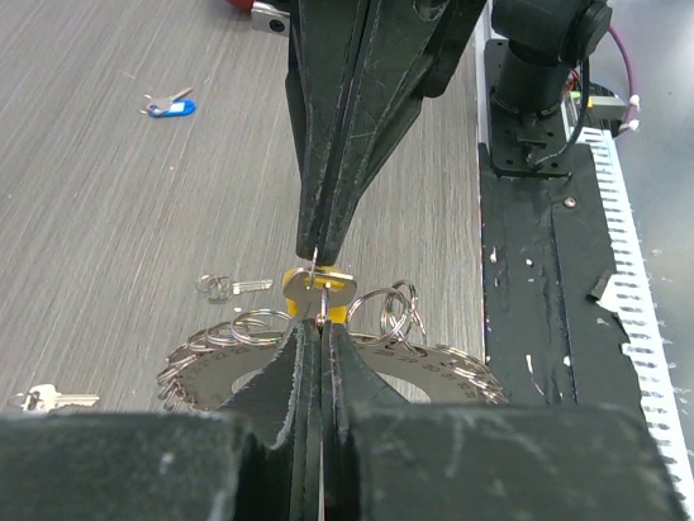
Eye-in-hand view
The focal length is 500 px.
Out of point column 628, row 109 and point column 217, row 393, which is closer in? Point column 217, row 393.
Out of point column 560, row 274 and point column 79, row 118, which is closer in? Point column 560, row 274.
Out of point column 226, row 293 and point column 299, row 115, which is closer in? Point column 299, row 115.
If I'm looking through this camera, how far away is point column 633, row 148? About 47.7 cm.
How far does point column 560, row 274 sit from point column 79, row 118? About 49.0 cm.
